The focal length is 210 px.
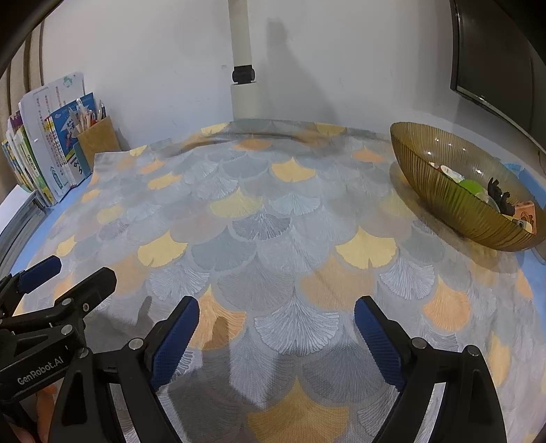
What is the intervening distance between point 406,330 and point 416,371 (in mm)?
89

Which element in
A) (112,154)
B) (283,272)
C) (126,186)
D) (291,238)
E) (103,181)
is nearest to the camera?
(283,272)

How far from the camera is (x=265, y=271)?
0.534ft

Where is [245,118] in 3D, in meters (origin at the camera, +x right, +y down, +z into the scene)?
(-0.043, -0.166, 0.313)

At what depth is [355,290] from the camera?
14.4 cm

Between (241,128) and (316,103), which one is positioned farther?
(316,103)

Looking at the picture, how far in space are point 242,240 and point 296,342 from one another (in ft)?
0.332

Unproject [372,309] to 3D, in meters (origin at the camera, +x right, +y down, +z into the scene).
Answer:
(0.044, 0.039, 0.082)

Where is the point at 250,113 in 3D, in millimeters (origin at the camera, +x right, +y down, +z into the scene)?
(-36, -172, 308)

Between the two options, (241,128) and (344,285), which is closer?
(344,285)

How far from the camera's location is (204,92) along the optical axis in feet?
1.169

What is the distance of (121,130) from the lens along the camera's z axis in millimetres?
408

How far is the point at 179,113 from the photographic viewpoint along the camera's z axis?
1.267 ft

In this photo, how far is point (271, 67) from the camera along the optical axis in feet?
1.042

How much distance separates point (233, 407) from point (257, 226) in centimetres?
15.3

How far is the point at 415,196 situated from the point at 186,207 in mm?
280

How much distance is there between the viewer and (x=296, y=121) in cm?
32.1

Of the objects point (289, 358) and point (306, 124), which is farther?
point (306, 124)

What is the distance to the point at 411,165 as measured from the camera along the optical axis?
0.176 meters

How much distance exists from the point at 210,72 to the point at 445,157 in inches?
17.51

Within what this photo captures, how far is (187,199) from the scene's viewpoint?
24.4 cm

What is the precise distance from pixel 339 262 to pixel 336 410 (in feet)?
0.365

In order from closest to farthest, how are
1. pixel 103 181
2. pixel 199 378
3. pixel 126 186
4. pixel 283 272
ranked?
pixel 199 378 → pixel 283 272 → pixel 126 186 → pixel 103 181
